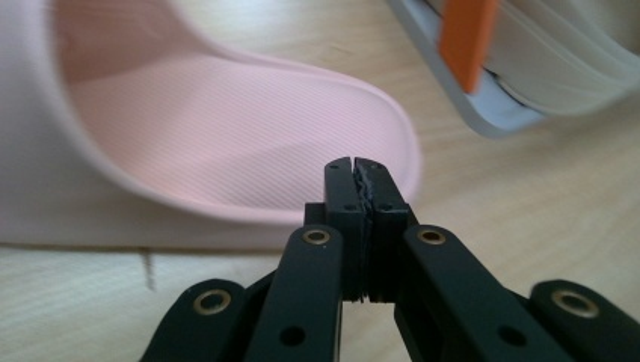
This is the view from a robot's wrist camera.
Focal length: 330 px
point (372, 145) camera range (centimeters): 14
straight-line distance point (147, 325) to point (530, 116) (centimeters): 24
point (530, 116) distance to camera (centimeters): 21
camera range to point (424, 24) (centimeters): 22
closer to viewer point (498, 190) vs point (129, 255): point (129, 255)
